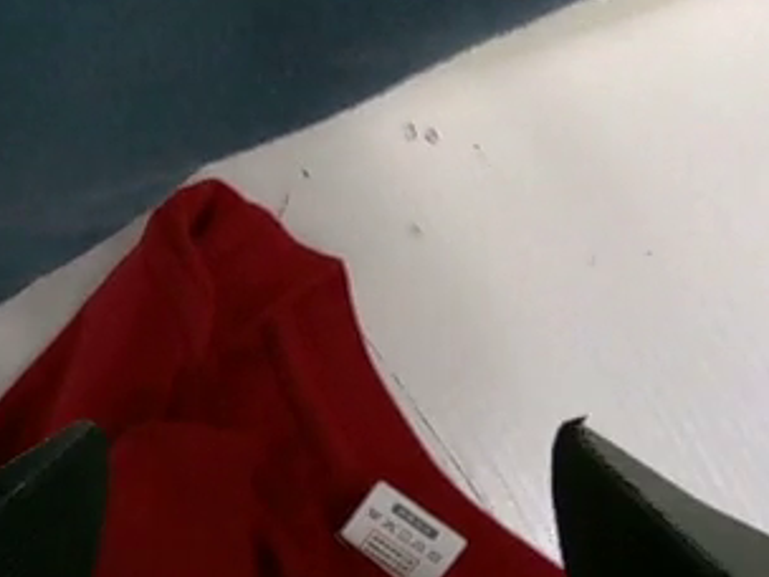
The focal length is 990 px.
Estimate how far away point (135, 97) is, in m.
0.112
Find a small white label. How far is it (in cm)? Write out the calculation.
Position in the image: (406, 537)
Endpoints: (359, 504), (447, 573)
Size in pixels = √((447 - 359)² + (573 - 504)²) = 112 px
Physical size ≈ 2.7 cm
Distance from the camera = focal length × physical size / size in pixels = 990 × 2.7 / 112 = 23.9 cm
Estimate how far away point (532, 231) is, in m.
0.275
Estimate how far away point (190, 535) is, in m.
0.228
